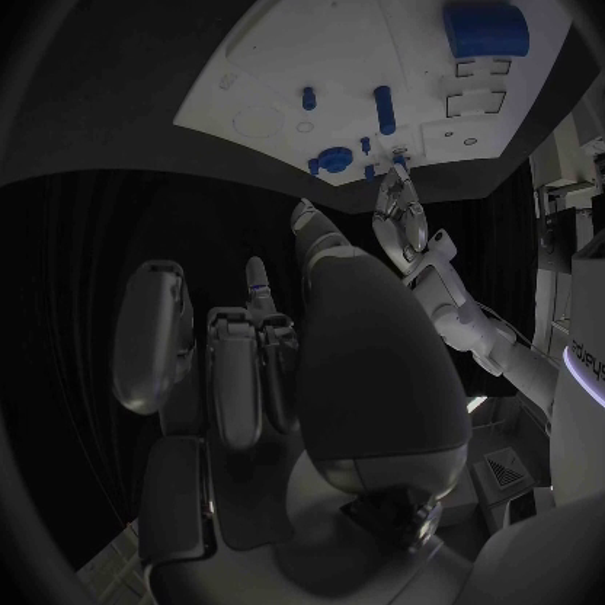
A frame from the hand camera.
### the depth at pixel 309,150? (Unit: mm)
278

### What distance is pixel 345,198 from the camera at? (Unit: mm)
583

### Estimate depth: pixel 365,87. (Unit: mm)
134

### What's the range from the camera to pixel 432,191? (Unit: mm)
486

